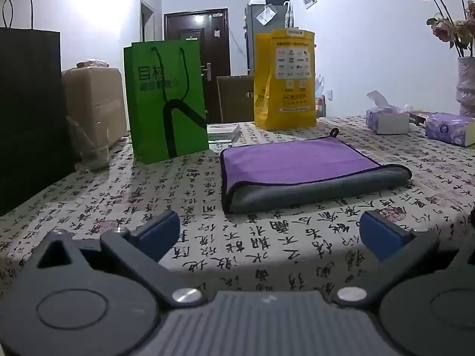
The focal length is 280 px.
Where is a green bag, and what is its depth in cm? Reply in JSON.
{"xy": [165, 100], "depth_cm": 60.4}
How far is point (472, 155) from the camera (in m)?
0.528
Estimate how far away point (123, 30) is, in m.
2.689
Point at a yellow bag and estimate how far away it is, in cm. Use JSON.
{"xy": [283, 104], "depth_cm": 86.0}
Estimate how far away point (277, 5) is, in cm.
328.9
